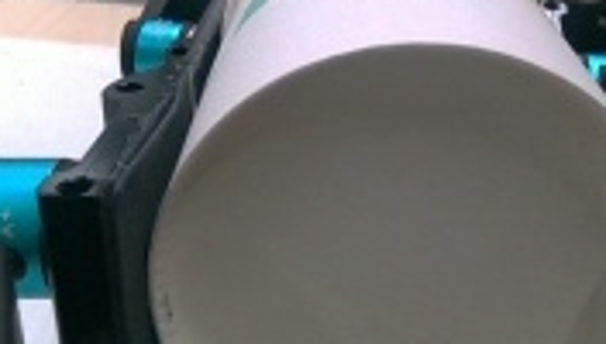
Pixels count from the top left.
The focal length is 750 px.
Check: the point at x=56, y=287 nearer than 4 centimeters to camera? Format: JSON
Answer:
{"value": false}
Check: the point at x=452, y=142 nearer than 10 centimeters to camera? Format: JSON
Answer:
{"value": true}
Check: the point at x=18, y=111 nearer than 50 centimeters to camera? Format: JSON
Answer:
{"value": true}
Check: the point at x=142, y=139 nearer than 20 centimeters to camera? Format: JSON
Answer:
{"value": true}
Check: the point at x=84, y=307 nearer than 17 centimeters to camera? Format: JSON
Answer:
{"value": true}
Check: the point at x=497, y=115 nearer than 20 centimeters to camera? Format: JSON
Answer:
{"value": true}
